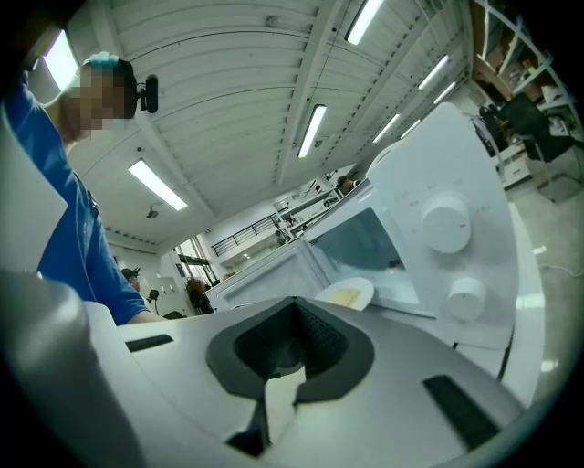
<question>How far into the scene is the surface at (356, 156), counting from the camera (cm)?</question>
<answer>Approx. 420.6 cm</answer>
<question>Depth order question: does the surface at (318, 243) come after the surface at (228, 153) going away from the camera?</question>
<answer>No</answer>
<question>Work out how far the surface at (356, 156) is from the surface at (228, 153). I need it in cm.</question>
<answer>Approx. 416.7 cm</answer>
<question>Please identify which of the surface at (203, 198) and the surface at (411, 178) is nearest the camera.</question>
<answer>The surface at (411, 178)</answer>
<question>What is the distance between the surface at (286, 295) and the surface at (318, 243), measured point to point (cm)?</question>
<answer>Approx. 18.9 cm</answer>
<question>please estimate depth for the surface at (389, 291)
I need it in cm.</question>
<answer>Approx. 24.3 cm</answer>
<question>what's the real distance the surface at (389, 291) to the surface at (203, 198)
I need it in cm.</question>
<answer>Approx. 321.6 cm</answer>
<question>Depth of the surface at (286, 295) from the viewer (cm)?</question>
<answer>Approx. 39.5 cm</answer>
